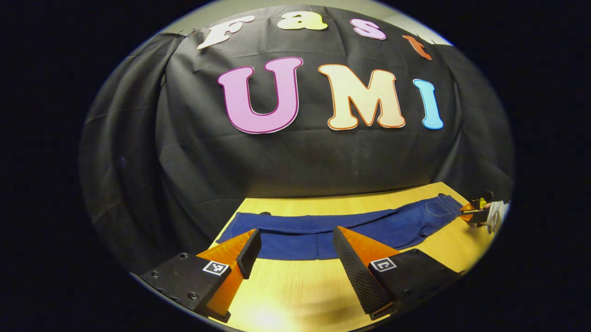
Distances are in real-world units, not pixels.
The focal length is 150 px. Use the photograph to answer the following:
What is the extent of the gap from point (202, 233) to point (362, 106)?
109.1 cm

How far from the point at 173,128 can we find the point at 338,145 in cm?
68.0

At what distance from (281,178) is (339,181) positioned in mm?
221

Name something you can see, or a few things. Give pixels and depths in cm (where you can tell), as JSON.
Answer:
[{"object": "blue jeans", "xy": [323, 230], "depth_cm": 38.4}, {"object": "black cloth wall", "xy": [286, 157], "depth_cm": 50.8}, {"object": "wooden counter", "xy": [296, 295]}]

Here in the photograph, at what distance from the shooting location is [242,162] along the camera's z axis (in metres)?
0.53

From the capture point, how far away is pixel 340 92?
0.39m

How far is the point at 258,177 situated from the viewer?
1.817ft

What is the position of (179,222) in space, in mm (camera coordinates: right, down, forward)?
(-616, 323, 559)

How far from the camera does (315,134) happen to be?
460 millimetres

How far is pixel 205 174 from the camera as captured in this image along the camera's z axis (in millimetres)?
555

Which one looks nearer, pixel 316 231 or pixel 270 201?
pixel 316 231

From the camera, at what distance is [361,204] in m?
0.53

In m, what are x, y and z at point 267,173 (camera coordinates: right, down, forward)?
(-0.103, 0.020, 0.543)

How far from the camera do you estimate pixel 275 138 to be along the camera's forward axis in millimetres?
475

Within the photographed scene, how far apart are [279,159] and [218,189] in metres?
0.33

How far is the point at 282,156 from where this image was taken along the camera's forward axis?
1.659 ft

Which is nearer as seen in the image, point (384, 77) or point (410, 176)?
point (384, 77)
